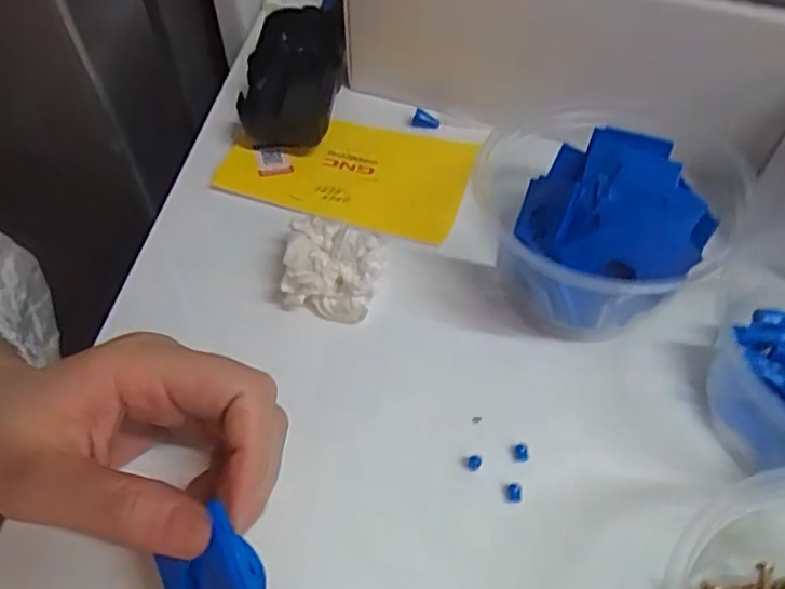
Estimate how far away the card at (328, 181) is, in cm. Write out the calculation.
Endpoints: (235, 142), (464, 196)
True span ≈ 13.3 cm
Apparent span = √((464 − 235)² + (196 − 142)²) = 235 px
Focal length ≈ 640 px
Depth = focal length × true span / apparent span = 640 × 13.3 / 235 = 36.2 cm
